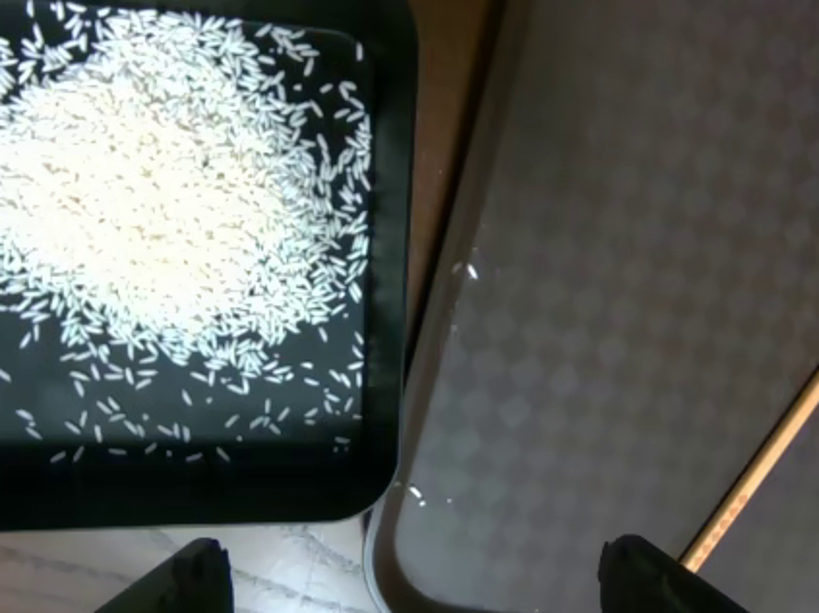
**How far off is the brown tray near x=620, y=252 from the hand's fingertips, in millimeters? Just the number.**
206

**Which way should the end effector shift to line up with the black tray near x=78, y=492, left or right?**
left

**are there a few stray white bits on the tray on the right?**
yes, a few

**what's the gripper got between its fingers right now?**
nothing, it looks open and empty

**What forward advance puts the fingertips level with the black tray near x=78, y=492, in millimeters? Just the number.**
112

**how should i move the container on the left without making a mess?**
keep it level and move it slowly so the loose grains don't slide over the edge.

